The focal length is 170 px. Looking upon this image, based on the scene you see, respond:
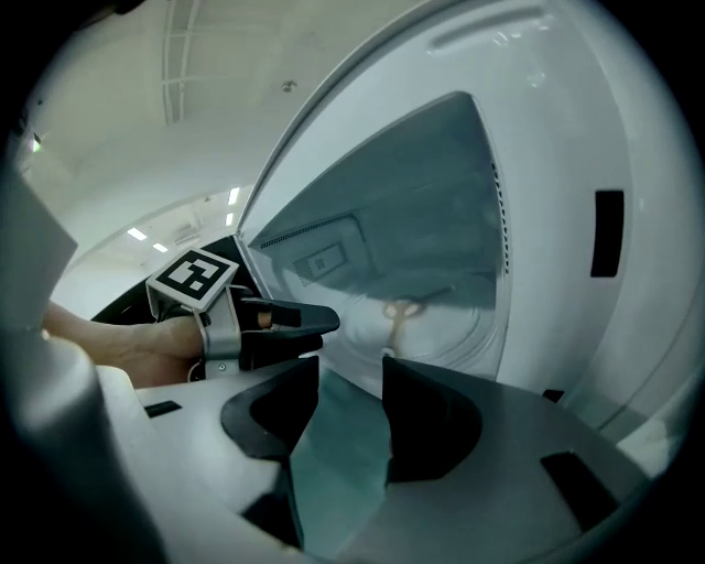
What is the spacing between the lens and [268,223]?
0.444ft

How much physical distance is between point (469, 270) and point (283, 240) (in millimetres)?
332

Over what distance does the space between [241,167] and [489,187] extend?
297.2 cm

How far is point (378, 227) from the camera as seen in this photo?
1.196 ft

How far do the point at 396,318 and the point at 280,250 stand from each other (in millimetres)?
215

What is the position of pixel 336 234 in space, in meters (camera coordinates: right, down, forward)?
(-0.036, -0.097, 0.355)

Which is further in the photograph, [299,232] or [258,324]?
[299,232]

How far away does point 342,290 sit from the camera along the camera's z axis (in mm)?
359

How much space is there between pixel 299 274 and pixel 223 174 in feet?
9.045

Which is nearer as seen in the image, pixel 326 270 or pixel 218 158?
pixel 326 270

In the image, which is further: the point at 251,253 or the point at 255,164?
the point at 255,164

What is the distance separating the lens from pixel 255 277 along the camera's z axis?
0.236 metres

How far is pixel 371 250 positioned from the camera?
1.342 ft

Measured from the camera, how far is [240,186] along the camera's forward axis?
6.637 ft

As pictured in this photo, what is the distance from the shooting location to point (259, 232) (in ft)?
0.530

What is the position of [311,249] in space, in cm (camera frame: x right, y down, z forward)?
(-8.3, -5.7, 32.1)

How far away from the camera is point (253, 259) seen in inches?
9.12

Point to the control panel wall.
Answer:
(606, 232)
